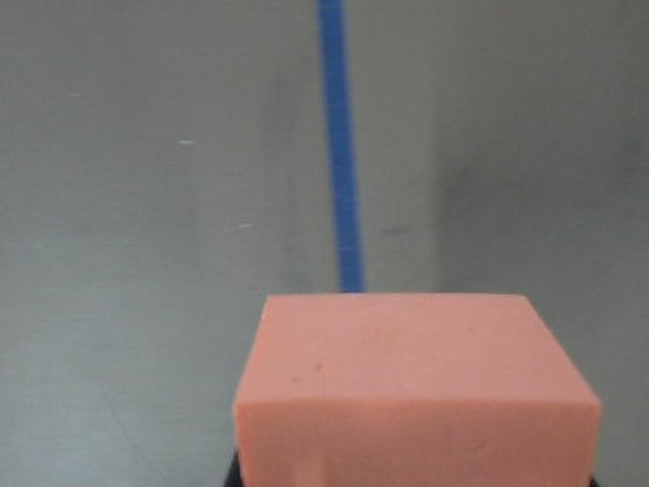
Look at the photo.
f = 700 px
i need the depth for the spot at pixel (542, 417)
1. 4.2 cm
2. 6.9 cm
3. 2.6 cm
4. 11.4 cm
4.
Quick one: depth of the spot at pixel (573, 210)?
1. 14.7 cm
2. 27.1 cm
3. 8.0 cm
2.
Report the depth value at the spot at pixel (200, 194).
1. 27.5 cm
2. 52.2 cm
1.
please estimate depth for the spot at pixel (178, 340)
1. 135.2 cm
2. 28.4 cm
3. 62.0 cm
2.
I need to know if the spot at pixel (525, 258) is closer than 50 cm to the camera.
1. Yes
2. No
1.
